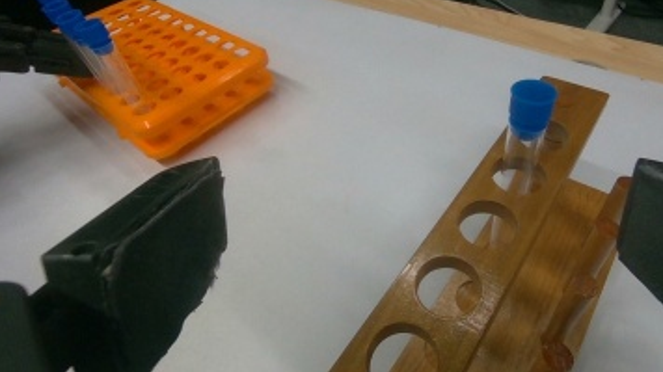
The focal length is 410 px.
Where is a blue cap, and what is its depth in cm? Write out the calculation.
Pixel: (535, 93)
Endpoints: (532, 80), (532, 138)
Size in pixels = 138 − 80 = 58 px
Actual size ≈ 2.2 cm
Depth = focal length × actual size / size in pixels = 410 × 2.2 / 58 = 15.6 cm
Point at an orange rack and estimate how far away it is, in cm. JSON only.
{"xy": [203, 77], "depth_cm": 33.3}
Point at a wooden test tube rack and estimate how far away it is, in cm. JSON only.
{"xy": [518, 305], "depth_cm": 20.3}
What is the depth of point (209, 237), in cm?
7.8
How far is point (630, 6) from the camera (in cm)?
162.7
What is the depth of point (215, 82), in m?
0.320
